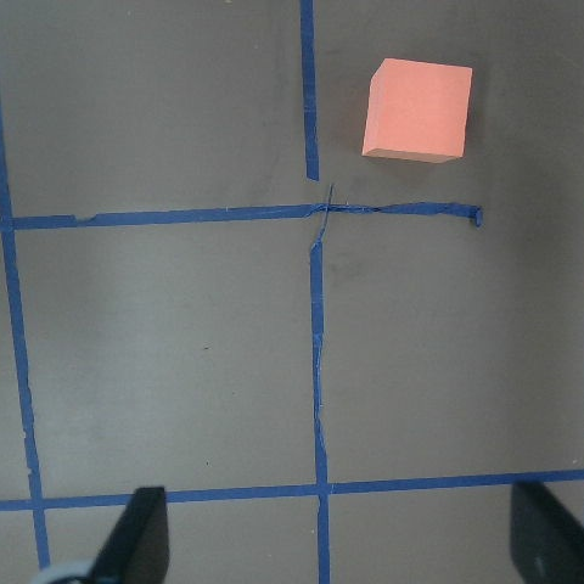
The gripper is lined up with the orange block at 419,100 once it moves 7.1 cm to the right and 16.4 cm up.
The orange block at 419,100 sits 38.1 cm from the camera.
